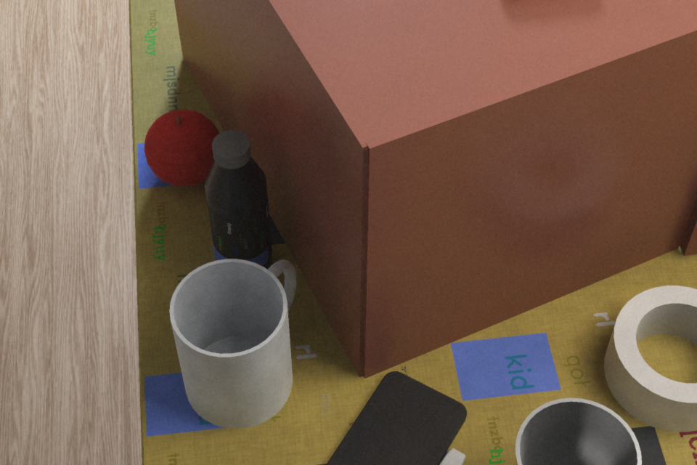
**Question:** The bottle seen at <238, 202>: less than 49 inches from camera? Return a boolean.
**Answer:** True

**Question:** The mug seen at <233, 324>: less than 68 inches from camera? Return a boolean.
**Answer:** True

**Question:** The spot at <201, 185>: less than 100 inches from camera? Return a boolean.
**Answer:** True

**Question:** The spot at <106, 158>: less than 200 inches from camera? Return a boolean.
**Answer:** True

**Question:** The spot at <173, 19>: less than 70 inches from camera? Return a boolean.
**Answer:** True

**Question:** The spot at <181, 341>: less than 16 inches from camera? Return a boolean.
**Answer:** False

